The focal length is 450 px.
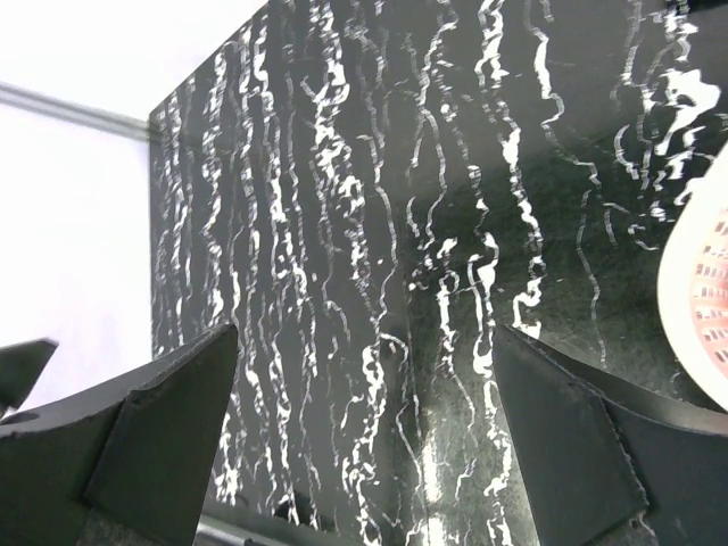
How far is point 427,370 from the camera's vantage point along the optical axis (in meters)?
0.421

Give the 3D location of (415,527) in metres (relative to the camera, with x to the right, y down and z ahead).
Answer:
(0.045, 0.237, 0.420)

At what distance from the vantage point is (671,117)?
11.83 inches

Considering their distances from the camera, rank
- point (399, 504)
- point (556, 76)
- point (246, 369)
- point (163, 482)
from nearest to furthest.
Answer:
point (163, 482) < point (556, 76) < point (399, 504) < point (246, 369)

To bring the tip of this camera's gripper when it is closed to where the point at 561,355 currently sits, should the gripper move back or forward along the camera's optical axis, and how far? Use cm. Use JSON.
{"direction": "back", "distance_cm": 3.5}

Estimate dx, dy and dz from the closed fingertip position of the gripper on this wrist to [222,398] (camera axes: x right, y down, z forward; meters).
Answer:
(-0.043, 0.017, -0.014)

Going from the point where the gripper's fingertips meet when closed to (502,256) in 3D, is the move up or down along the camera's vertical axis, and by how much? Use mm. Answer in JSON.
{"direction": "up", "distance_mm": 37}

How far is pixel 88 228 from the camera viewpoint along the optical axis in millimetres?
819

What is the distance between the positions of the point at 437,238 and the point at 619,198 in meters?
0.156

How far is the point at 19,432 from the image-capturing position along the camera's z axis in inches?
2.54

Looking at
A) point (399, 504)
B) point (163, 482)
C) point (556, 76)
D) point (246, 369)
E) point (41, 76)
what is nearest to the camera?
point (163, 482)

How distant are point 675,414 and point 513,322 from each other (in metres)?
0.299

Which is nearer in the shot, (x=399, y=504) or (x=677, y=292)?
(x=677, y=292)

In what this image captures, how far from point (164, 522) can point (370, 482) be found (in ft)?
1.305

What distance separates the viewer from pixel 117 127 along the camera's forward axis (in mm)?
876

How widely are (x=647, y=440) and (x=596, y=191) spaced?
304 millimetres

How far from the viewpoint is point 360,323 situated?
0.480 meters

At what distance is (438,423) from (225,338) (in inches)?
12.36

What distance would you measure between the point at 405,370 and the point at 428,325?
52 mm

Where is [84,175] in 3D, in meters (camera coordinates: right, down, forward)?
(-0.533, -0.192, 0.828)

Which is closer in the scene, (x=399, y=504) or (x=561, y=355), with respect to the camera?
(x=561, y=355)

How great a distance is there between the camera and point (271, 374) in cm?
57.8

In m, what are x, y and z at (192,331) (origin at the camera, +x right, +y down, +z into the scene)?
(-0.292, 0.089, 0.739)

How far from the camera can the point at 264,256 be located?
1.974 ft

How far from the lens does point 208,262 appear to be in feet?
2.290

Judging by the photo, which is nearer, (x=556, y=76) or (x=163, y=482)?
(x=163, y=482)

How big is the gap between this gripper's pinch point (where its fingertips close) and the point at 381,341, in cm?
31.4
